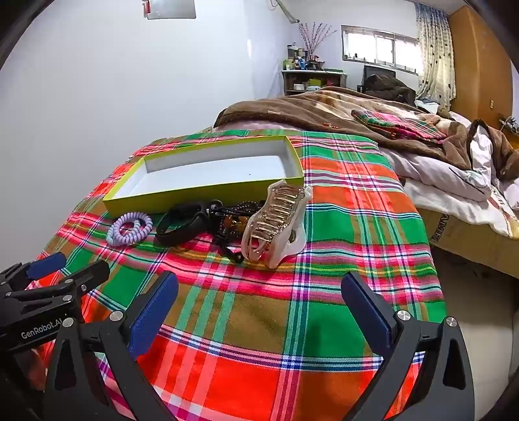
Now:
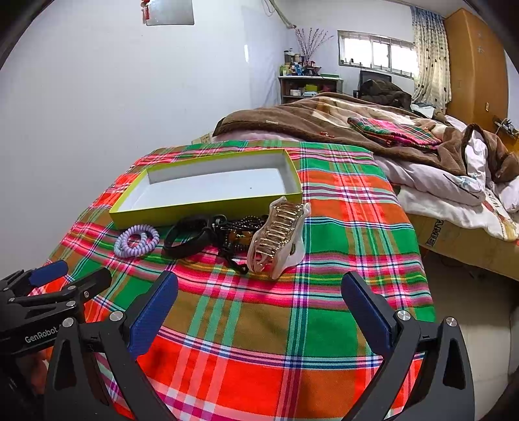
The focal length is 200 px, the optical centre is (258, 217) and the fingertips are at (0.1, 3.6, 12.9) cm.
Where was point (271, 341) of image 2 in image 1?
[267, 338]
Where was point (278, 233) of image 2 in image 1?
[277, 217]
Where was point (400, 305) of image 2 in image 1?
[410, 299]
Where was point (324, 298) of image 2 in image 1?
[328, 290]
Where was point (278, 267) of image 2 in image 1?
[275, 255]
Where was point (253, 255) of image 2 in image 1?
[248, 240]
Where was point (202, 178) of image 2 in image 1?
[201, 165]
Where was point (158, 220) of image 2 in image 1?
[152, 207]
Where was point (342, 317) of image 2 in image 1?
[346, 312]
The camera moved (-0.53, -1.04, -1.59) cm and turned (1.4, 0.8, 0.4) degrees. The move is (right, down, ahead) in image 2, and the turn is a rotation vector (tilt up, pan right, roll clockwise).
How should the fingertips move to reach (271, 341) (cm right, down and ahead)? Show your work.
Same point in image 1: (267, 338)
Lens distortion: too large to triangulate
Depth ~ 13.3 cm
Right of the camera ~ 1.1 cm
Down from the camera ~ 9.7 cm
From the fingertips = (right, down, depth) - fingertips = (1.1, 9.7, 13.3) - (0.1, 3.6, 12.9) = (1.0, 6.1, 0.4) cm
Between the fingers? no
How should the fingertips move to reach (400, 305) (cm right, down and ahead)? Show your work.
Same point in image 1: (410, 299)
Lens distortion: too large to triangulate
Depth ~ 13.5 cm
Right of the camera ~ 13.0 cm
Down from the camera ~ 8.1 cm
From the fingertips = (right, down, depth) - fingertips = (13.0, 8.1, 13.5) - (0.1, 3.6, 12.9) = (12.9, 4.5, 0.6) cm
Between the fingers? no
